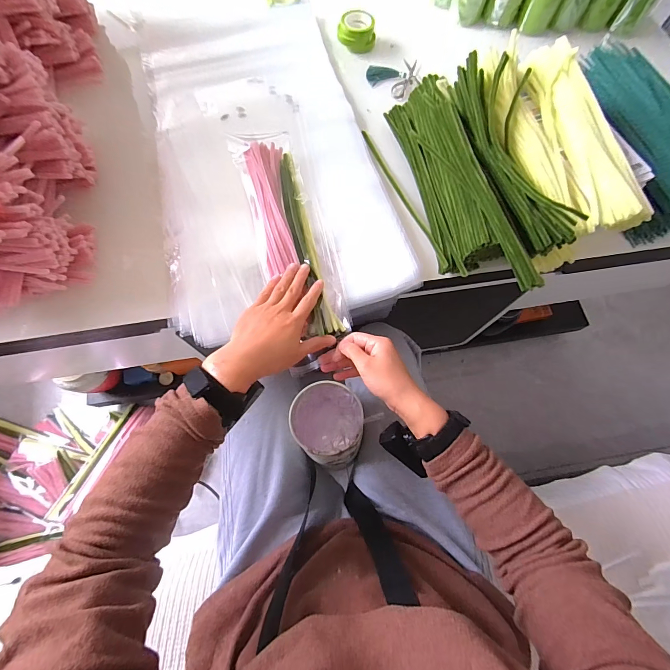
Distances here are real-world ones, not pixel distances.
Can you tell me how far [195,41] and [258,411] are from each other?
0.698 metres

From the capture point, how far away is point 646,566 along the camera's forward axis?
1.700ft

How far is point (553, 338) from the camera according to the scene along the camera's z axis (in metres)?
1.043

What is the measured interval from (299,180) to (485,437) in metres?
0.854

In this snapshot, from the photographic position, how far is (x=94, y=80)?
615 mm

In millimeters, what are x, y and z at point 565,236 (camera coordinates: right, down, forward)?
(285, -122, 417)

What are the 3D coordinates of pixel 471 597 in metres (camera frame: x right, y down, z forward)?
(0.155, 0.298, 0.384)

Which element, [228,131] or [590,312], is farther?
[590,312]

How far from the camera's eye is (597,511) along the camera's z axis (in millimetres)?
577

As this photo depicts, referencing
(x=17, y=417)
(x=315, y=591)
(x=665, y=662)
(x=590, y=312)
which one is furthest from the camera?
(x=590, y=312)

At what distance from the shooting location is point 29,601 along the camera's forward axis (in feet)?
0.750

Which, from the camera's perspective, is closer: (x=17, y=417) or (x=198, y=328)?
(x=198, y=328)

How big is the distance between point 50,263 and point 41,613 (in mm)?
360

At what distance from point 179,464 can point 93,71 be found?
2.390 ft

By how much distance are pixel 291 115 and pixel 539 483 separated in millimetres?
768

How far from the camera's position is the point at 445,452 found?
35.9cm

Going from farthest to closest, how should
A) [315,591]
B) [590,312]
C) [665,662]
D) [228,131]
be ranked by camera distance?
[590,312] > [228,131] > [315,591] > [665,662]

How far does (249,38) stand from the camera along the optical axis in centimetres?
64.3

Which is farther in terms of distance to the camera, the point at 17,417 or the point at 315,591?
the point at 17,417

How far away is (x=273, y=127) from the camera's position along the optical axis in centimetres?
54.1

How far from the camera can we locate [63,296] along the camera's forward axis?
1.707 feet

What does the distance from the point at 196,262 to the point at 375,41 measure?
566mm

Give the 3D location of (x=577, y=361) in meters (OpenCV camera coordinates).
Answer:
(0.743, 0.082, 1.039)
